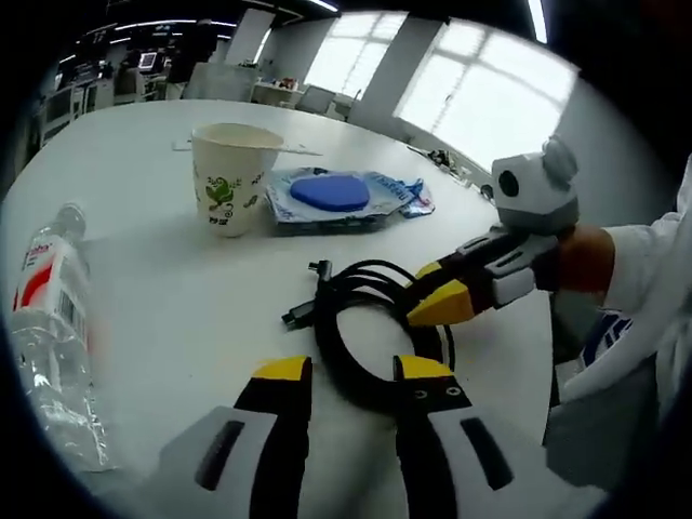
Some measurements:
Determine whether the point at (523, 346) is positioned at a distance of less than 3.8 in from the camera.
no
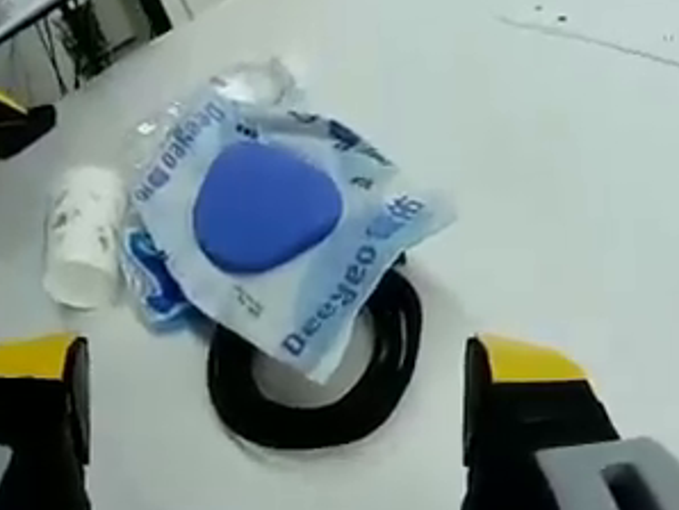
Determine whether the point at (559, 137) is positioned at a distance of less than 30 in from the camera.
yes
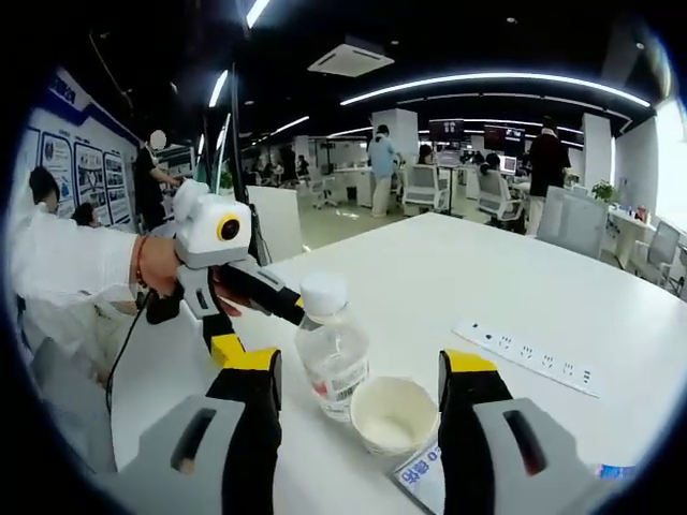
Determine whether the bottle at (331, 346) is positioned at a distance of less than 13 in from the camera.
yes
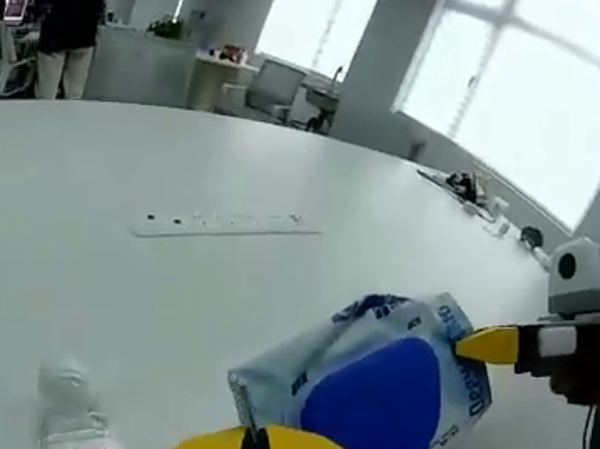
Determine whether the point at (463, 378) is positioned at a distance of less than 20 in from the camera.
yes
